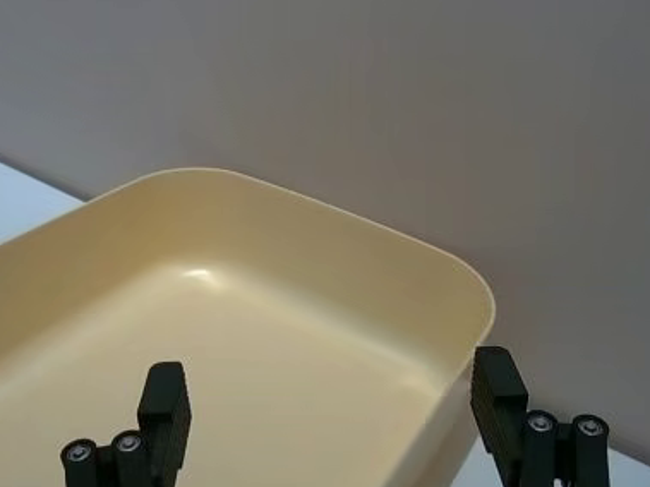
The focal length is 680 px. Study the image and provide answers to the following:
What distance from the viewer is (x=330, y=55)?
38.3 centimetres

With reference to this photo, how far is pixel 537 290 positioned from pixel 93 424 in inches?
10.19

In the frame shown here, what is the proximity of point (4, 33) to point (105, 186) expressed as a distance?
144mm

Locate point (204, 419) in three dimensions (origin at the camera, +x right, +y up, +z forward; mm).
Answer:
(-68, -100, 383)

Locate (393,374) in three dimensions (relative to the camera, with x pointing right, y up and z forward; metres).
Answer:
(0.042, -0.081, 0.419)

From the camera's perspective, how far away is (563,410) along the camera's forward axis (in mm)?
405

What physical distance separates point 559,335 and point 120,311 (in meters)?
0.276

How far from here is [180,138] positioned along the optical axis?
1.563 feet

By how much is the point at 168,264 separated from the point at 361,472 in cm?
20.4

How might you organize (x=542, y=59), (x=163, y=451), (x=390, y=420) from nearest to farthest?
(x=163, y=451), (x=542, y=59), (x=390, y=420)

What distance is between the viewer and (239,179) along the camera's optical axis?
44.7 centimetres

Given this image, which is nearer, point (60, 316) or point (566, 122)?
point (566, 122)

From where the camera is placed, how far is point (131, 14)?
0.448m

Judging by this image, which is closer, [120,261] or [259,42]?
[259,42]

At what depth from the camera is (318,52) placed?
15.18 inches

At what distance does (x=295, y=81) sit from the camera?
0.403 metres

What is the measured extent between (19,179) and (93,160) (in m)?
0.095

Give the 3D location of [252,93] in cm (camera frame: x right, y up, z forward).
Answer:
(-4.6, 9.5, 42.4)

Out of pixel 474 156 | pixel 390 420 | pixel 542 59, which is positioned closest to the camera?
pixel 542 59

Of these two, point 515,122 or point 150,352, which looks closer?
point 515,122

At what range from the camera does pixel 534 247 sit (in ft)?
1.212

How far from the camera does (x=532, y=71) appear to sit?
1.075 ft

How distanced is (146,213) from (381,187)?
16.2cm
